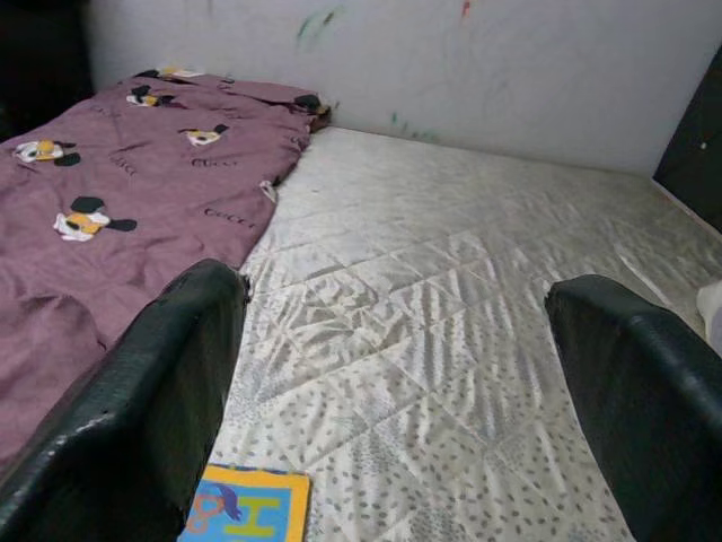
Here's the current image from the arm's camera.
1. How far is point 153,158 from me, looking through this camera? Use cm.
Depth: 101.5 cm.
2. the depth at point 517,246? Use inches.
Its depth is about 37.9 in.
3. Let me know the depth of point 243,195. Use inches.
I'd say 36.2 in.
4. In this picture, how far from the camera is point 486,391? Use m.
It's about 0.608 m away.
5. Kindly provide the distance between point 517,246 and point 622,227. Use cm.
Best guess: 35.6 cm.
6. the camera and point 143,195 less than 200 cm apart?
yes
